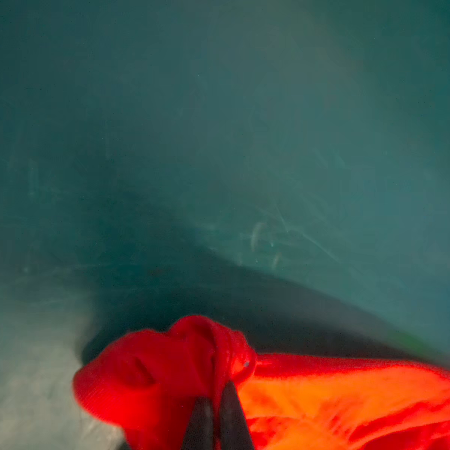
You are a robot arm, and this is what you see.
gripper to the red t-shirt near (366, 398): go left or go right?
Right for the red t-shirt near (366, 398).

How far is it, along the gripper's heading, from the fingertips to the red t-shirt near (366, 398) (inches)?
1.9 inches from the fingertips.

In the eye-in-hand camera, how far vertically is the red t-shirt near (366, 398) from the gripper's approach line (inches)?
I'd say 3.5 inches down.

